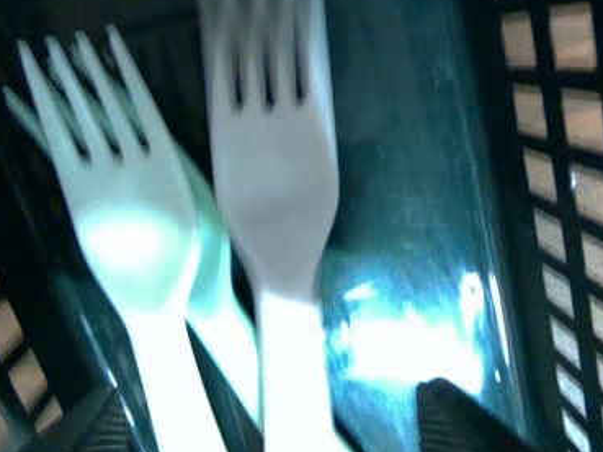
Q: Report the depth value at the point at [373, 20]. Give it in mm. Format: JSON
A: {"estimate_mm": 109}
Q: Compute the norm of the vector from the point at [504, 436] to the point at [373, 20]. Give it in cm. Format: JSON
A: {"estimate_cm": 8.1}
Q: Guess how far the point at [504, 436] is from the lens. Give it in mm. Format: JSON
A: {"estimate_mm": 70}
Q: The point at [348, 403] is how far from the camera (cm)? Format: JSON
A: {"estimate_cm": 13.9}
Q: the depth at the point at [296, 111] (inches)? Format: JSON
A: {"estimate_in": 4.3}
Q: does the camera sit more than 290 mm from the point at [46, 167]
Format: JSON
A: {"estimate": false}
